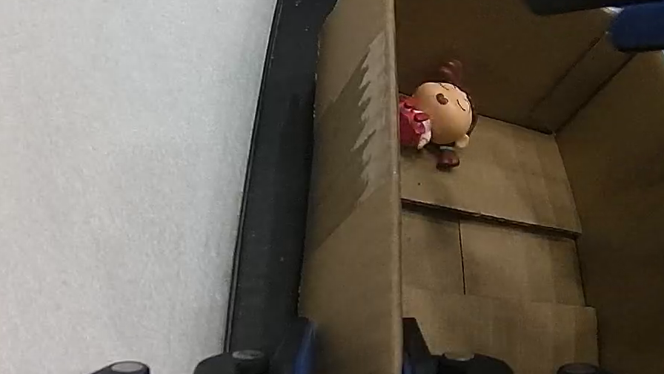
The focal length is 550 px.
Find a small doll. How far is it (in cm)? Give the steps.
Position in the image: (439, 114)
Opposite edges: (423, 83), (451, 169)
Span in the image = √((451 − 423)² + (169 − 83)²) = 90 px
Physical span ≈ 4.4 cm
Depth = focal length × physical span ÷ span in the image = 550 × 4.4 ÷ 90 = 26.9 cm
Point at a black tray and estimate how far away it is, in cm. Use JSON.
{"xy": [266, 275], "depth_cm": 22.1}
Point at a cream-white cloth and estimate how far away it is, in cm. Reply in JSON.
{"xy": [23, 11], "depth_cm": 24.5}
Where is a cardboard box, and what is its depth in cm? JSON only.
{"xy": [575, 235], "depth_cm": 27.7}
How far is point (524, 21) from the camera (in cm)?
24.0
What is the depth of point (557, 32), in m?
0.243
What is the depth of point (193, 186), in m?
0.233
